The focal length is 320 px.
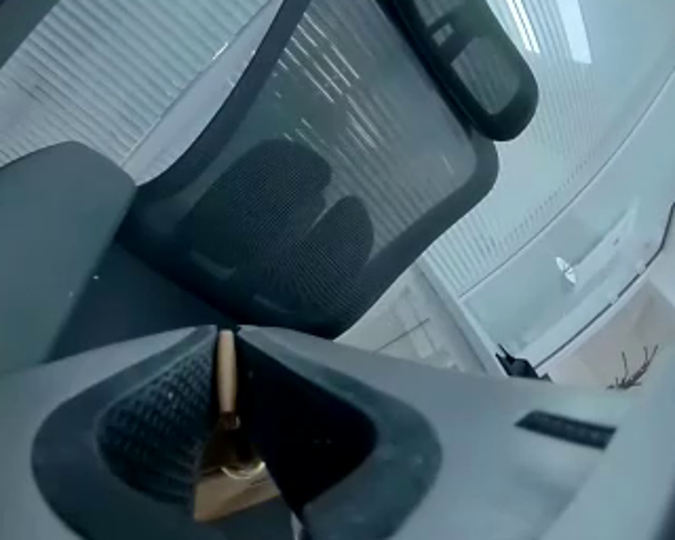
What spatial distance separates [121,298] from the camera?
1.175 feet

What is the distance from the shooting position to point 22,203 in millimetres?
112

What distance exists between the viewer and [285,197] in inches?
17.41

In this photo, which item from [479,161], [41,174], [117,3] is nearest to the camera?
[41,174]

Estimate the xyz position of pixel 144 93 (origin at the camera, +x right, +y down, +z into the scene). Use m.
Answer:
(-0.318, -0.292, 0.412)

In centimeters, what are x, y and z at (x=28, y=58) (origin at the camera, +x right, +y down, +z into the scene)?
(-49.8, -33.0, 27.8)

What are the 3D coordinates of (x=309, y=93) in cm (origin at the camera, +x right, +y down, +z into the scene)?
(-2.7, -23.2, 38.6)

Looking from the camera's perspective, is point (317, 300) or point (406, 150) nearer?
point (406, 150)

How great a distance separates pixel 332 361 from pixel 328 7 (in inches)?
17.39

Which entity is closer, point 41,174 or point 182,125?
point 41,174

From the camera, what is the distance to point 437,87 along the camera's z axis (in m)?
0.491

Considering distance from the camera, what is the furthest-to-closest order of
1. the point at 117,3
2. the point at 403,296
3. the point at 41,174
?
the point at 403,296 > the point at 117,3 > the point at 41,174

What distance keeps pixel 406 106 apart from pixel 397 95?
2.5cm

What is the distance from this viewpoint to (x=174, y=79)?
1.366 feet

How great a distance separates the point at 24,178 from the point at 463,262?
1.106 meters

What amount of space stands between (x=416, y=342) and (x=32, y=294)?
1249mm

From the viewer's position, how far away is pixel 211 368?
0.104 m

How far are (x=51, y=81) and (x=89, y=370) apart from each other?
1.925 feet

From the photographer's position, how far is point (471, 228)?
3.150 feet

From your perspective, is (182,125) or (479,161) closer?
(182,125)

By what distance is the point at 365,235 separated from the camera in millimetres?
547

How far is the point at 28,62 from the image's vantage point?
28.2cm

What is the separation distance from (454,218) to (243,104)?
1.497ft
